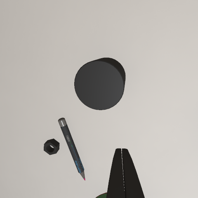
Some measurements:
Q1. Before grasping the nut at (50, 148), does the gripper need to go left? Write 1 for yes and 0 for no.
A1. 1

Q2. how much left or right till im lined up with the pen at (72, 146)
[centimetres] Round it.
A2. left by 5

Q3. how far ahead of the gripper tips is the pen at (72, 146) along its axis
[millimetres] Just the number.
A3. 39

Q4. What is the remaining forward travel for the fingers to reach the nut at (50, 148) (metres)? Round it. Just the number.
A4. 0.04

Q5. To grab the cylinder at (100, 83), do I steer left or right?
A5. left

